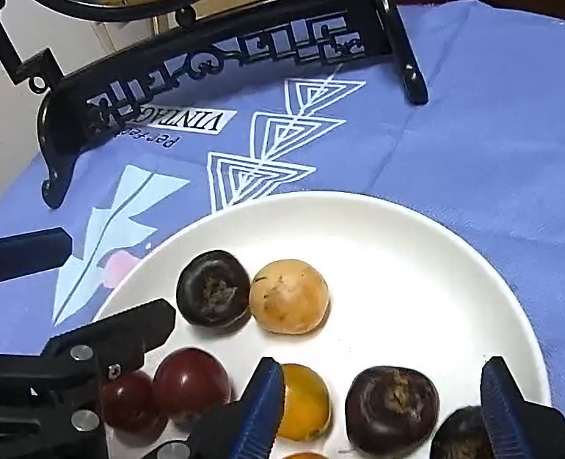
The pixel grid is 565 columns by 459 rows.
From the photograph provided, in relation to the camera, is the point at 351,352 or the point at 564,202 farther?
the point at 564,202

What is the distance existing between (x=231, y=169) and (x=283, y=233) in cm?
11.4

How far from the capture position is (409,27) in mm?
449

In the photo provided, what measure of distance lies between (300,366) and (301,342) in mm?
41

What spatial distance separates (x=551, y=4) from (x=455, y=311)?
930 millimetres

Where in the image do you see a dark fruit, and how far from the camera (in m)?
(212,287), 0.248 m

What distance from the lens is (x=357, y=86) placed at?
40.3 cm

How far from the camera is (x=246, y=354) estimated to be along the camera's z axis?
248mm

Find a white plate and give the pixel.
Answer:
(455, 259)

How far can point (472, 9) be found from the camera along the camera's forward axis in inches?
17.44

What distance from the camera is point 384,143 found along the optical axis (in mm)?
338

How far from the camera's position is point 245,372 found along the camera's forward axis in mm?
241

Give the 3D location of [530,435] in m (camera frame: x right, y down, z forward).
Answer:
(0.048, 0.042, 0.074)

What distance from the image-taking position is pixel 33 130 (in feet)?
4.01

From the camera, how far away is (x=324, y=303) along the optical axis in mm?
234

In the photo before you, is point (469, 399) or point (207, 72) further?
point (207, 72)

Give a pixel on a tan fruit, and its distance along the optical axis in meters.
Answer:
[288, 296], 0.227 meters

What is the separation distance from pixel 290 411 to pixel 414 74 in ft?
0.94

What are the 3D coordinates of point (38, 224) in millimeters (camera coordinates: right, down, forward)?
(-259, -8, 427)

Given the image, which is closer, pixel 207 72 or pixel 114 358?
pixel 114 358
